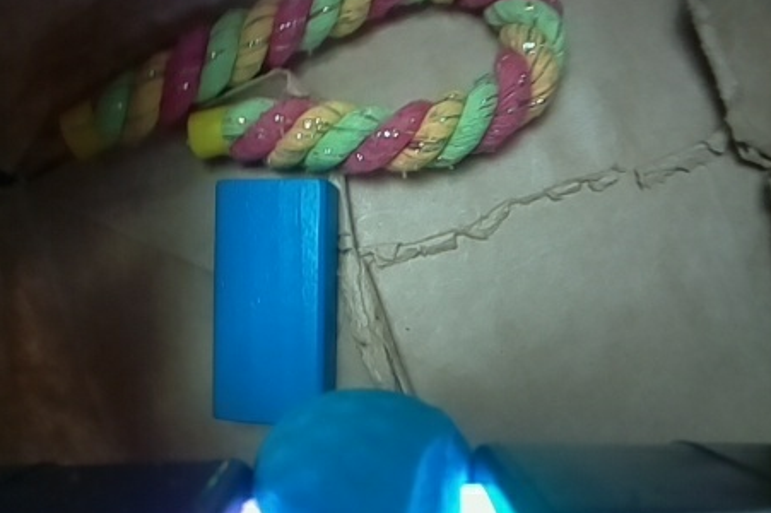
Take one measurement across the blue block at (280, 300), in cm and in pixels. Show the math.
Real size ≈ 3.1 cm
Opposite edges: (216, 300), (337, 300)
Size in pixels = 337 - 216 = 121 px
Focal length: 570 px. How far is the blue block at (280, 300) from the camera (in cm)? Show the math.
Distance from the camera = focal length * real size / size in pixels = 570 * 3.1 / 121 = 14.6 cm
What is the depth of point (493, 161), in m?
0.151
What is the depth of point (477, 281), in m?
0.152
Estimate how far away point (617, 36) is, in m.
0.147
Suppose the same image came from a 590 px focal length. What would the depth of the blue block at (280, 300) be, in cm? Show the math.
Distance from the camera = focal length * real size / size in pixels = 590 * 3.1 / 121 = 15.1 cm
